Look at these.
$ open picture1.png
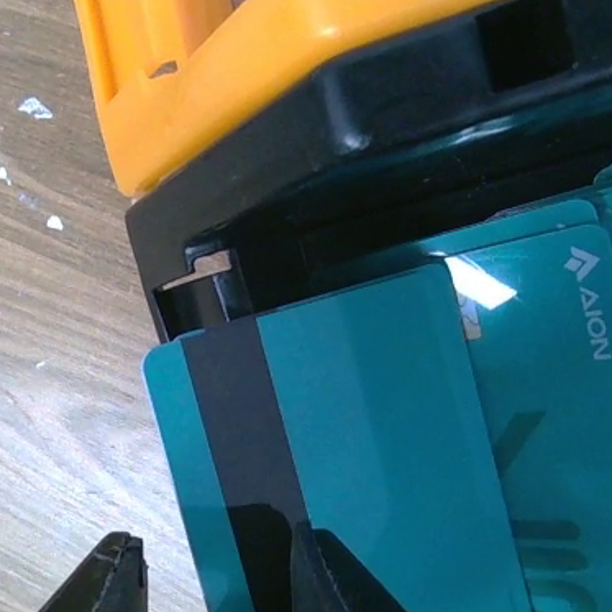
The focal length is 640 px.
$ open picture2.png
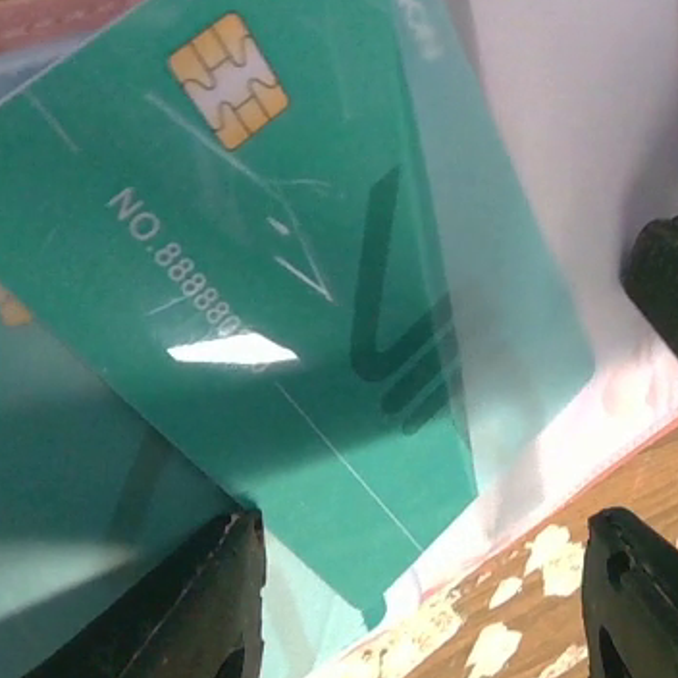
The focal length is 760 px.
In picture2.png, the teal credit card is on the left.
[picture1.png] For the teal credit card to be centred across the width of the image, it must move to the left.
